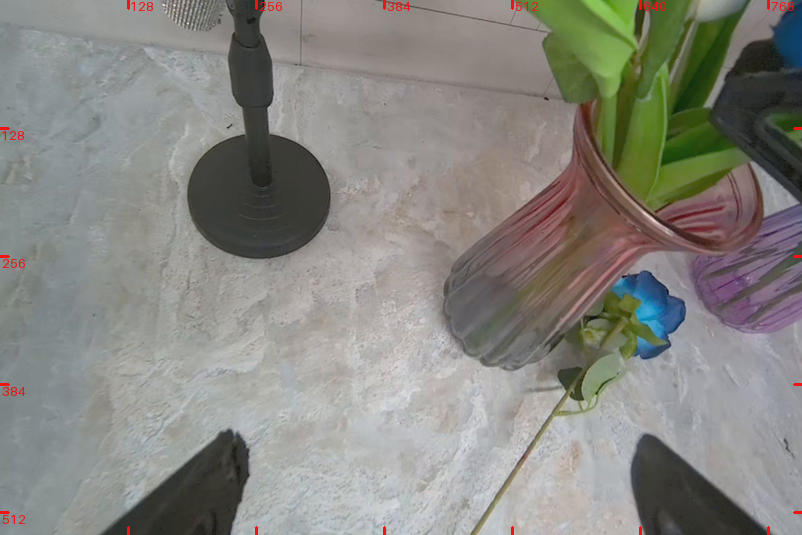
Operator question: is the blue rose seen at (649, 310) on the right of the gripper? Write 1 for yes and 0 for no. 1
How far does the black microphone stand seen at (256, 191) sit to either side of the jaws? Left by 6.0in.
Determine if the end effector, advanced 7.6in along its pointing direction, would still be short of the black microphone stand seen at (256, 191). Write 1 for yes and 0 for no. 1
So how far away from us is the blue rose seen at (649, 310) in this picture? About 13.9in.
